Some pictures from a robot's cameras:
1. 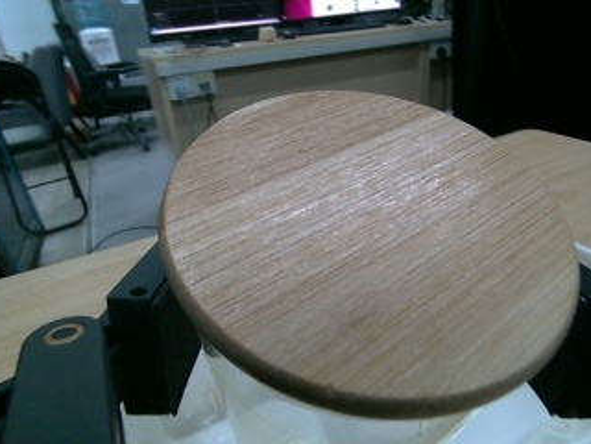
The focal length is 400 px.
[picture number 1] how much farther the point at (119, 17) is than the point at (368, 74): 1.4 m
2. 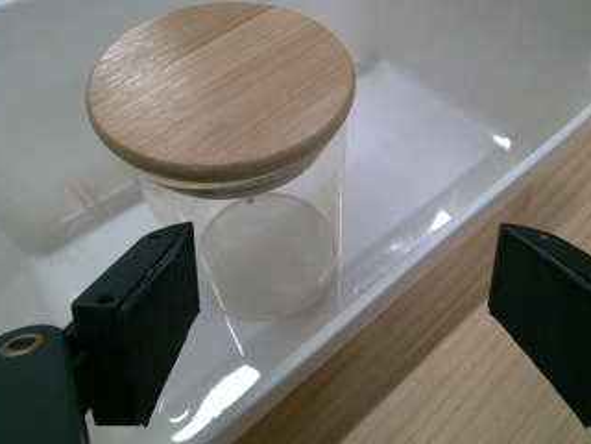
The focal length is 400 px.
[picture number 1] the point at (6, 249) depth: 1.4 m
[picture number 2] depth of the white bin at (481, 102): 0.2 m
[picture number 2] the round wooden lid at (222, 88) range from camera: 0.1 m
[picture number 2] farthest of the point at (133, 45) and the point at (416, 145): the point at (416, 145)
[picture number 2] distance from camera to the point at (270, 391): 0.1 m
